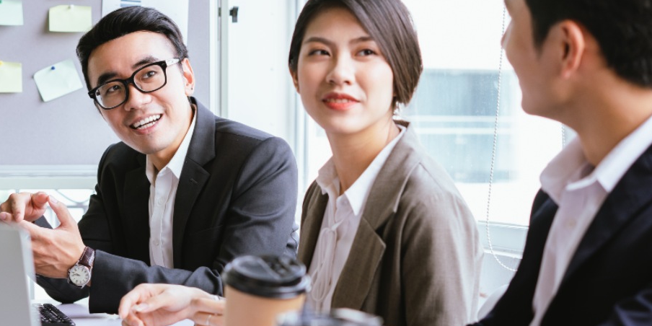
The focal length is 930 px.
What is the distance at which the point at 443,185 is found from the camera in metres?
1.53

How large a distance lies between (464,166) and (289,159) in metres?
0.57

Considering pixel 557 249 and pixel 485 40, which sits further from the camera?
pixel 485 40

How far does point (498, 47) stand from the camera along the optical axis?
93.4 inches

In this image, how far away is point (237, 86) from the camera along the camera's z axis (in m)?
3.49

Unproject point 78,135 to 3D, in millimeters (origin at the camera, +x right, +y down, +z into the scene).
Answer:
(-796, -87, 3024)

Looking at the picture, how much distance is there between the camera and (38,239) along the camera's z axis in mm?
1861

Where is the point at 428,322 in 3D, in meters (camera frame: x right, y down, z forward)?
(0.16, 0.24, 1.41)

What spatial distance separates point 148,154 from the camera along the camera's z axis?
2341mm

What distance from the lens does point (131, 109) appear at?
7.34 ft

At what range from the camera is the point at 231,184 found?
217 cm

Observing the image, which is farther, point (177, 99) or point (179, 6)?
point (179, 6)

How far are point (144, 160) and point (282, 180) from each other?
1.44 feet

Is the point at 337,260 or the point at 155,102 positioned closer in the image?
the point at 337,260

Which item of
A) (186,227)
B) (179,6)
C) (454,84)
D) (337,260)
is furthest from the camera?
(179,6)

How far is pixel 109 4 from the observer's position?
9.93 feet

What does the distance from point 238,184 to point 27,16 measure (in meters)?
1.22

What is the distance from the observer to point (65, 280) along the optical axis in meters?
2.05

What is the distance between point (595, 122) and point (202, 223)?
1.25 metres

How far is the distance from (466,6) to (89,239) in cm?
118

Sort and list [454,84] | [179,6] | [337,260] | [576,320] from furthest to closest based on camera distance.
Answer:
1. [179,6]
2. [454,84]
3. [337,260]
4. [576,320]

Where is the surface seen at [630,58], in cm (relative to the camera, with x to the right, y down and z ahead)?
(35, -12, 106)

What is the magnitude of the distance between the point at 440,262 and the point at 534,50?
431mm
